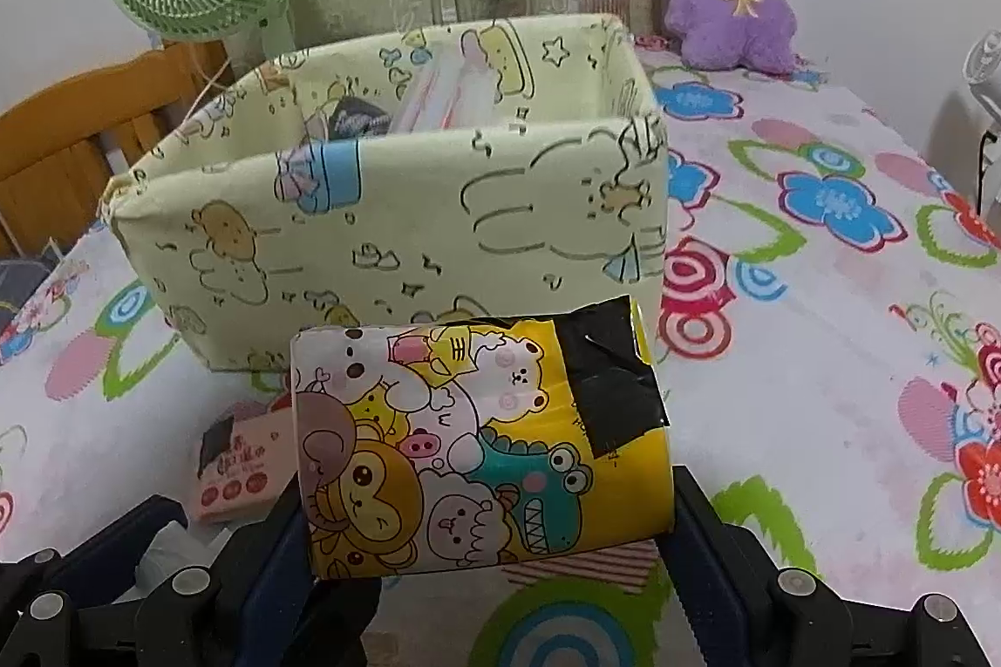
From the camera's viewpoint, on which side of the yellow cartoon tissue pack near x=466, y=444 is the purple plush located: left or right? right
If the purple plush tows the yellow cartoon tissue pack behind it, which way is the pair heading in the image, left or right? right
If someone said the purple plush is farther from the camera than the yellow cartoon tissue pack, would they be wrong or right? right
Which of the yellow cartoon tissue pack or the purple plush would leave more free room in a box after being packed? the yellow cartoon tissue pack
